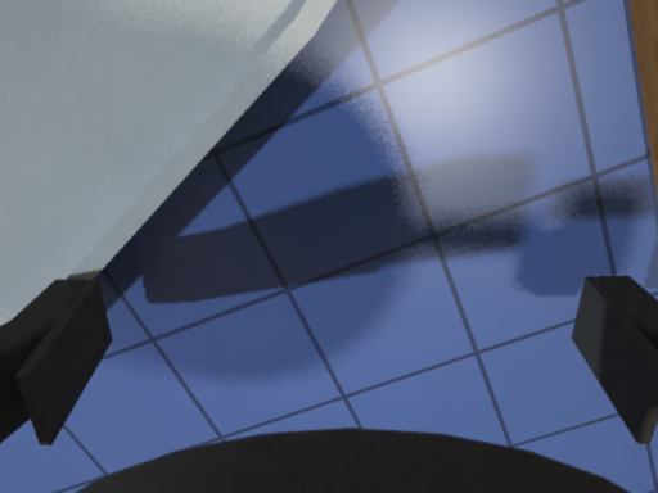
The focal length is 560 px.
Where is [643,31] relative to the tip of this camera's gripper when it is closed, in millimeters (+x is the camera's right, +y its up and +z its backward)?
(445, 321, -664)

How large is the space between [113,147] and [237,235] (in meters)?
0.03

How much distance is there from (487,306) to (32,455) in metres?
0.14

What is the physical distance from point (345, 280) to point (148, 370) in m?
0.06

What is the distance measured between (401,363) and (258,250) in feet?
0.17

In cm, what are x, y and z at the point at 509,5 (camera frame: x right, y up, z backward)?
(3.6, 4.8, -11.1)

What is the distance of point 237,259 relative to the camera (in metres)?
0.14

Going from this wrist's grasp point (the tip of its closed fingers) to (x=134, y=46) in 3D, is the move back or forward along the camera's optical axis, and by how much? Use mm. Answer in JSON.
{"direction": "back", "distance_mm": 18}

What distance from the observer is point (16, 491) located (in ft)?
0.56

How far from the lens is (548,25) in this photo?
113 millimetres

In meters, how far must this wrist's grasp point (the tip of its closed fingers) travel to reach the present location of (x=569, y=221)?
0.06

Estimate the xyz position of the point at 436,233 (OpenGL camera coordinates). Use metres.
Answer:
(0.026, 0.003, -0.134)

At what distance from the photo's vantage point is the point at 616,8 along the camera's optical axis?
112mm

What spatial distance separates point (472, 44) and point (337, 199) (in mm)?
44

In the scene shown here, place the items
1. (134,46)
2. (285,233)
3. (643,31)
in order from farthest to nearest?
(643,31) → (285,233) → (134,46)

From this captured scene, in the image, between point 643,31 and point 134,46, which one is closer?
point 134,46

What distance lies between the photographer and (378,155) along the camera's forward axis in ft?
0.41

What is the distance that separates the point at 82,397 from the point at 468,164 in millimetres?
120

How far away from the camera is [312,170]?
126 mm

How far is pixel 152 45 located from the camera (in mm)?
110

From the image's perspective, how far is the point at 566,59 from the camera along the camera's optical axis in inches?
4.56

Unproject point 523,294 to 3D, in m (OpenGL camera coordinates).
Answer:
(0.050, -0.012, -0.143)

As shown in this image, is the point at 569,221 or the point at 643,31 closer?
the point at 569,221

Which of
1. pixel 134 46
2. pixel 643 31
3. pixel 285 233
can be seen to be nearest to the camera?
pixel 134 46

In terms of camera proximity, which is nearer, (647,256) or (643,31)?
(647,256)

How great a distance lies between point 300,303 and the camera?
0.14m
